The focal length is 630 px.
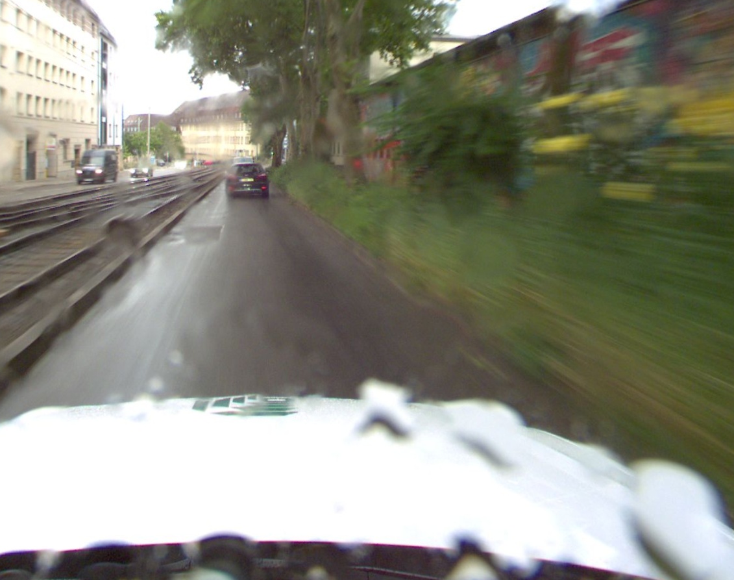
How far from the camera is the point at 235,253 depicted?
9699 mm

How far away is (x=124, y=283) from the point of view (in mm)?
7143

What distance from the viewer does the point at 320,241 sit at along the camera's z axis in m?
11.4

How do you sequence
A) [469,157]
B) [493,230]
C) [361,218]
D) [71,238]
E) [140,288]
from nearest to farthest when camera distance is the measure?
[493,230]
[140,288]
[469,157]
[361,218]
[71,238]

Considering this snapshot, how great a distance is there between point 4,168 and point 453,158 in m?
38.7

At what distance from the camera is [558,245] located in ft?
16.7

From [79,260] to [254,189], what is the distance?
1565cm

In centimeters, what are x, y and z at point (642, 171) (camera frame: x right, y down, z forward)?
(197, -91, 513)

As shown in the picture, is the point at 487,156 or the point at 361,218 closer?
the point at 487,156

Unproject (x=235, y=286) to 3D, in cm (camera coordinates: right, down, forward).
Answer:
(-153, -2, 715)

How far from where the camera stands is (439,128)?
865cm

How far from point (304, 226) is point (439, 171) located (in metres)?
5.22

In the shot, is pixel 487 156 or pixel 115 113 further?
pixel 115 113

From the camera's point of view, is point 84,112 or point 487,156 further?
point 84,112

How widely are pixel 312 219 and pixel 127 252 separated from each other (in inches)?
277

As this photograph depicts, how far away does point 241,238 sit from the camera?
11459mm

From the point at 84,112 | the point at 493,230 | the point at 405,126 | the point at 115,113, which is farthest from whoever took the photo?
the point at 115,113

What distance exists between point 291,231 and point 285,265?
4052mm

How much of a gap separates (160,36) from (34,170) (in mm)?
15312

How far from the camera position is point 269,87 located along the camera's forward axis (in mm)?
44798

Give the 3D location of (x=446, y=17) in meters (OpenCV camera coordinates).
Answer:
(3.26, -11.27, 26.24)

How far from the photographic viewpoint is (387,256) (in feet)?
29.0

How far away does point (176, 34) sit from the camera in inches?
1909
